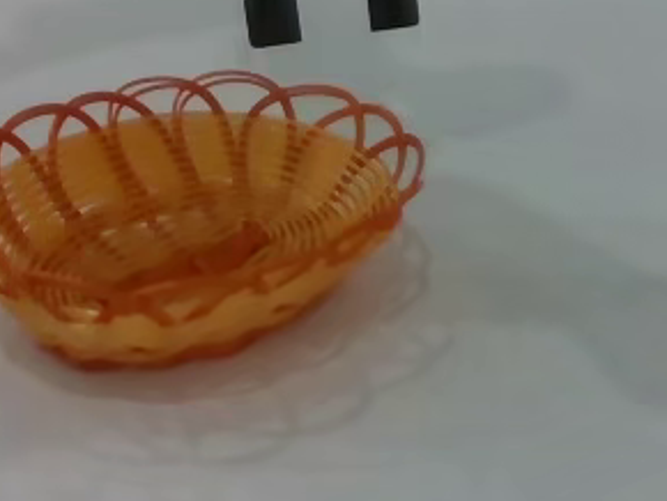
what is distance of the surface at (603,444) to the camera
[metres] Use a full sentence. The estimated depth of the surface at (603,444) from the camera is 0.436 metres.
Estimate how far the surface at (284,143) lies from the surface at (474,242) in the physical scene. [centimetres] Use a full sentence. Between the surface at (474,242) and the surface at (284,143), the distance is 8.7 centimetres.
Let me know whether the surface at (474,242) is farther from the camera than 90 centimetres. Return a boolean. False
